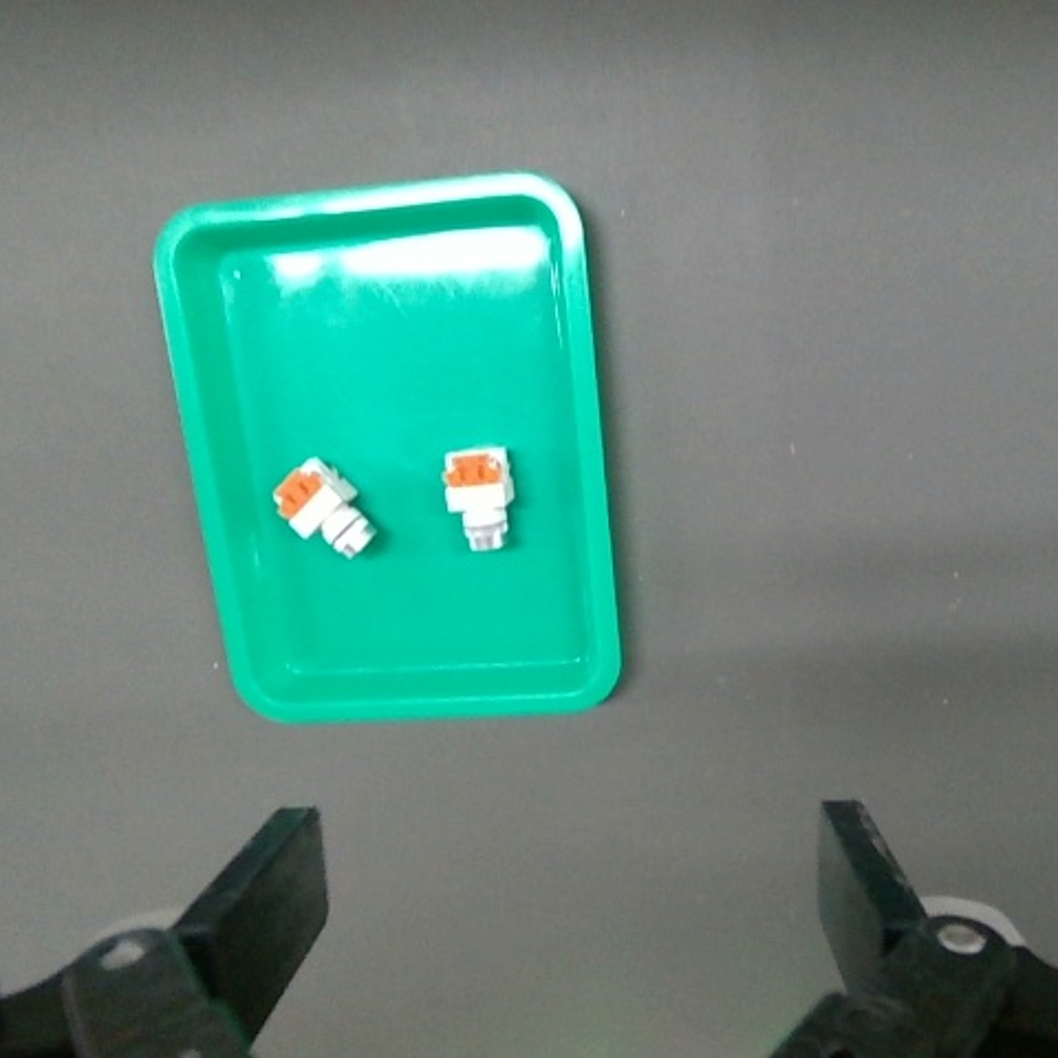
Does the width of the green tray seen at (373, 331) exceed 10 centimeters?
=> yes
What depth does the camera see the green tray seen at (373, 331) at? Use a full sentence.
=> The green tray seen at (373, 331) appears at a camera distance of 54.0 centimeters.
